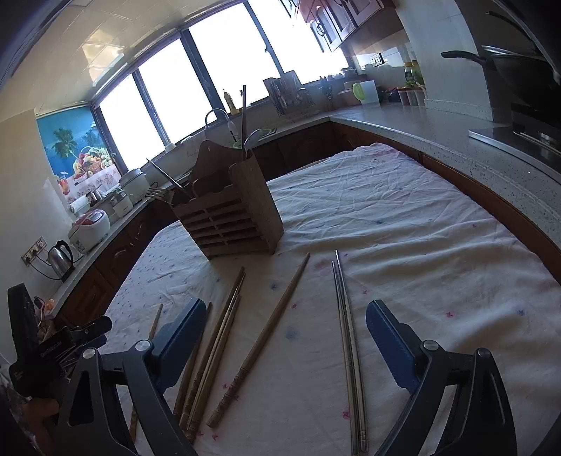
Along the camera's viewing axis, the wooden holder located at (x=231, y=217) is 0.293 m out.
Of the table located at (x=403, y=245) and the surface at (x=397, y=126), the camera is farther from the surface at (x=397, y=126).
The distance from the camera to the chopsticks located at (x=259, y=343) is 0.195 m.
